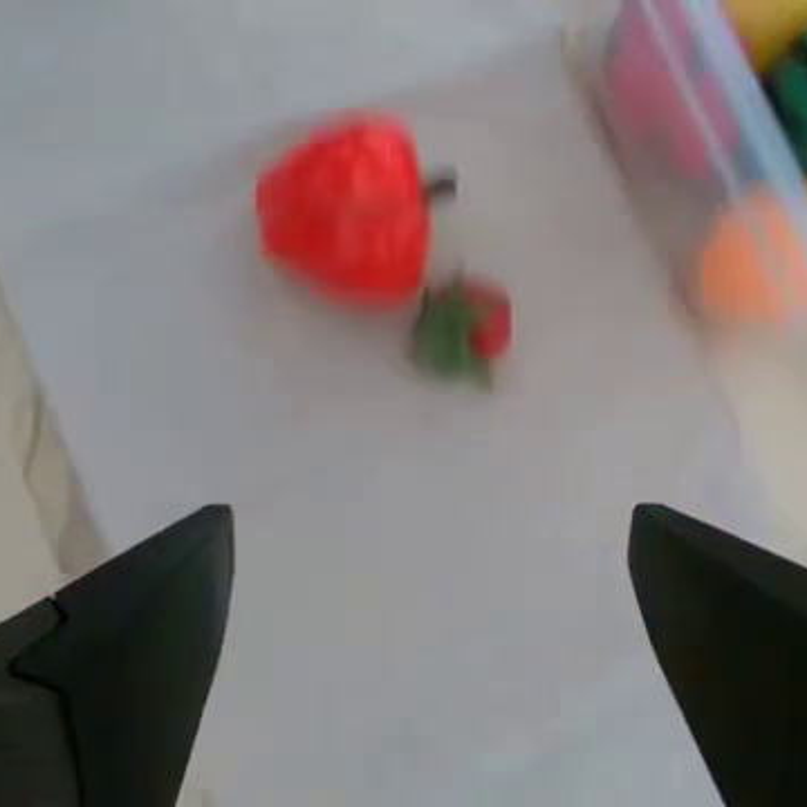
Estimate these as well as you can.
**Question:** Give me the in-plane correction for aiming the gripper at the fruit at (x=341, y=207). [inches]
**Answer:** 0.8 in to the left; 1.4 in up

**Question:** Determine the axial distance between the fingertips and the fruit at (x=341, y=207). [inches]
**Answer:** 5.2 in

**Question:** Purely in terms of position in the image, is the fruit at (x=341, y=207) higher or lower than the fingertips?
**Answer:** higher

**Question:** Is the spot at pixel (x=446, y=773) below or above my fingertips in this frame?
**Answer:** below

